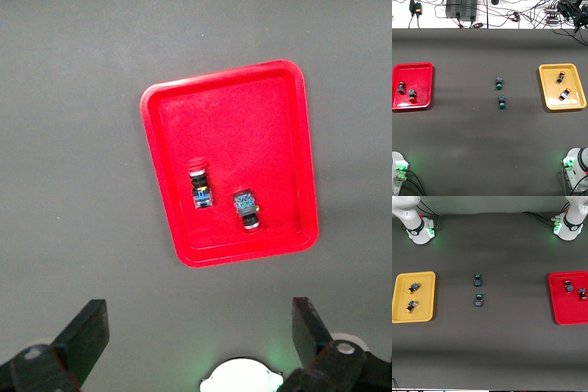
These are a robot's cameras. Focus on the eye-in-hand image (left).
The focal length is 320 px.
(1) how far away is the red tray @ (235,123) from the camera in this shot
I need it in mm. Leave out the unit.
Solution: 543
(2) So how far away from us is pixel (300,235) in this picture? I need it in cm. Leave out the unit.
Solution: 58.5
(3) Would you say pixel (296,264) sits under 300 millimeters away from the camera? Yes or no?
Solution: No
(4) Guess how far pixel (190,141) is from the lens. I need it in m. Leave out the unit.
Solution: 0.560
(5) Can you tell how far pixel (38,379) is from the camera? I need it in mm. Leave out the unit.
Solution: 91
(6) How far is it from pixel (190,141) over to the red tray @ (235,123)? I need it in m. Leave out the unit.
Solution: 0.086
